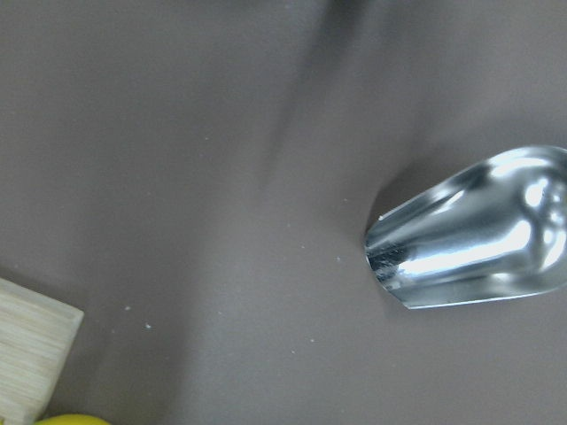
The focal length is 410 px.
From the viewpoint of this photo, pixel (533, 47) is 11.2 in away.
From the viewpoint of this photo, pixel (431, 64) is 11.1 in away.
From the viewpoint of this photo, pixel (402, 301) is 11.6 in away.
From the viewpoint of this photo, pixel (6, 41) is 10.5 in away.
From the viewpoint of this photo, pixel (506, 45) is 11.1 in away.
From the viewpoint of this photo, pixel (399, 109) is 11.2 in away.
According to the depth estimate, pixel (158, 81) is 10.8 in from the camera.
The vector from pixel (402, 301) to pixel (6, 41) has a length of 12.7 in.
